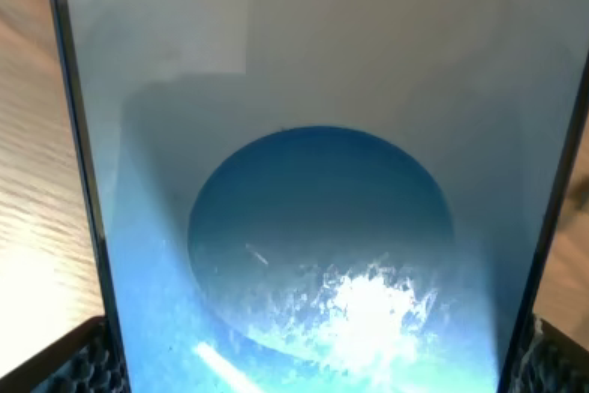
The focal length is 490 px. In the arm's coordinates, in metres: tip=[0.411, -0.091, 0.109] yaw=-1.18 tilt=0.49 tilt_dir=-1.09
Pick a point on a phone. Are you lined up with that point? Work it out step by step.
Phone: at (333, 66)
Where the gripper would land: (316, 346)
Offset right in the picture ~ -0.002 m
Offset up in the picture ~ 0.056 m
Picture right, in the arm's axes = (cos(yaw), sin(yaw)) = (cos(-1.18), sin(-1.18)) = (0.381, -0.925)
Picture up, in the arm's axes = (-sin(yaw), cos(yaw)) = (0.925, 0.381)
Move = offset right * picture right + offset up * picture up = -0.002 * (0.381, -0.925) + 0.056 * (0.925, 0.381) = (0.051, 0.023) m
New position = tip + move = (0.411, -0.091) + (0.051, 0.023) = (0.462, -0.068) m
Length of the move = sqrt(0.051**2 + 0.023**2) = 0.056 m
Lined up (within 0.02 m)? 0.056 >= 0.02, so no
